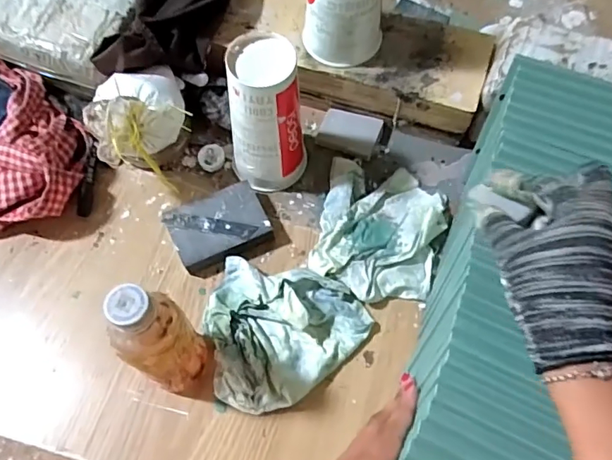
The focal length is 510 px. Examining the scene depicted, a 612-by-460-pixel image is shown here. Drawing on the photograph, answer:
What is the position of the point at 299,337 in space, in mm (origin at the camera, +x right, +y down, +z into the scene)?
(-6, 104, 488)

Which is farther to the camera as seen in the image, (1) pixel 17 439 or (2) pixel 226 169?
(2) pixel 226 169

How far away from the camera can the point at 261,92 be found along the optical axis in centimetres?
44.0

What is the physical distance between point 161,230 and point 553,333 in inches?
15.79

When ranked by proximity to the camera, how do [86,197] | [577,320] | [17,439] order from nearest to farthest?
1. [577,320]
2. [17,439]
3. [86,197]

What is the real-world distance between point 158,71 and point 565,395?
18.45 inches

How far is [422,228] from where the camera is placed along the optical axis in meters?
0.53

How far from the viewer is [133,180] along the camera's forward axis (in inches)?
22.88

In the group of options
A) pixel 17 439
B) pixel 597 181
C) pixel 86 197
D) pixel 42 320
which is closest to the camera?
pixel 597 181

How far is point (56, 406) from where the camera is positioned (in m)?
0.47

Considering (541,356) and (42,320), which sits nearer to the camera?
(541,356)

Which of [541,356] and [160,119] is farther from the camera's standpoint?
[160,119]

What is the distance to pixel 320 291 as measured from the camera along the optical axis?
1.700ft

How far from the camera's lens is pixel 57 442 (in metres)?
0.46

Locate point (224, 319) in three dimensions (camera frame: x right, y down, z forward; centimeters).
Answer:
(-7.6, 8.4, 47.4)

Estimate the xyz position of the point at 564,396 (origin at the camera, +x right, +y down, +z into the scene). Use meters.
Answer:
(0.148, 0.096, 0.291)

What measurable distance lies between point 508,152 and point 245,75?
23.7 centimetres

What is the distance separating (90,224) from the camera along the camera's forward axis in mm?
555

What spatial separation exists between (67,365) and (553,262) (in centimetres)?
43.7

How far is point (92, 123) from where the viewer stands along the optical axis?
498 millimetres

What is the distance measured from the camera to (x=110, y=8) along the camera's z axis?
561mm

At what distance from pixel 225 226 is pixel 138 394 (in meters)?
0.18

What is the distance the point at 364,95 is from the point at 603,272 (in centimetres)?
33.5
